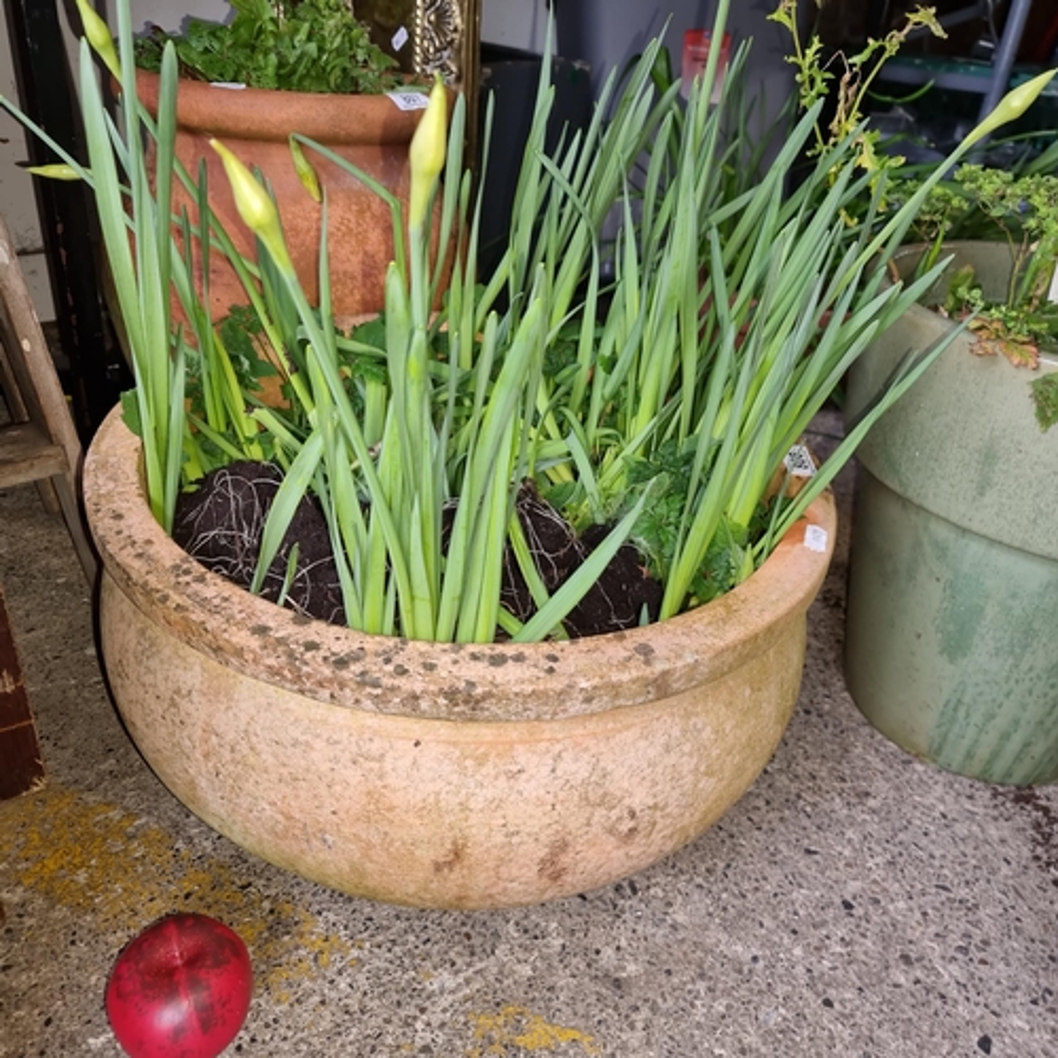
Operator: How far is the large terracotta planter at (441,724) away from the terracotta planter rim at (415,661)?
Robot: 4.6 centimeters
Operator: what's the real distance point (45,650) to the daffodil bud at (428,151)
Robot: 79.8 centimeters
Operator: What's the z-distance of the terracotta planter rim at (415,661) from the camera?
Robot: 90.5 centimeters
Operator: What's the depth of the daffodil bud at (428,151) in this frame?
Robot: 67.6 centimeters
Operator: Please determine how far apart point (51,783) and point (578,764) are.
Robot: 46.6 centimeters
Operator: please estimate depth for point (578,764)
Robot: 94.6 centimeters
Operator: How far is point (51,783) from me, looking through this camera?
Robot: 118.8 centimeters
